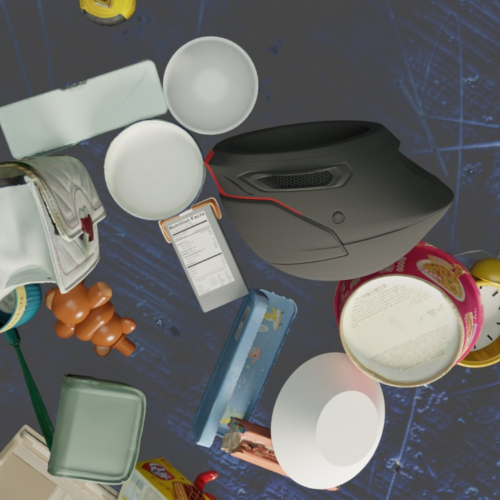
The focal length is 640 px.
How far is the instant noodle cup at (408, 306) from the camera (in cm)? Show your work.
Edge pixels: (345, 352), (478, 287)
True size ≈ 17.6 cm
Apparent size = √((478 - 345)² + (352 - 287)²) = 148 px
Distance from the camera = focal length · true size / apparent size = 640 · 17.6 / 148 = 76.1 cm
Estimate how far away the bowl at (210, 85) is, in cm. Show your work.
Edge pixels: (210, 36), (210, 135)
True size ≈ 11.7 cm
Apparent size = 135 - 36 = 99 px
Distance from the camera = focal length · true size / apparent size = 640 · 11.7 / 99 = 75.6 cm
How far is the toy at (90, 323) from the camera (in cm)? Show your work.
Edge pixels: (54, 324), (135, 324)
True size ≈ 10.3 cm
Apparent size = 135 - 54 = 81 px
Distance from the camera = focal length · true size / apparent size = 640 · 10.3 / 81 = 81.4 cm
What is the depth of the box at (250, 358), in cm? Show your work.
Edge pixels: (274, 293), (206, 447)
True size ≈ 21.3 cm
Apparent size = √((274 - 206)² + (447 - 293)²) = 168 px
Distance from the camera = focal length · true size / apparent size = 640 · 21.3 / 168 = 81.1 cm
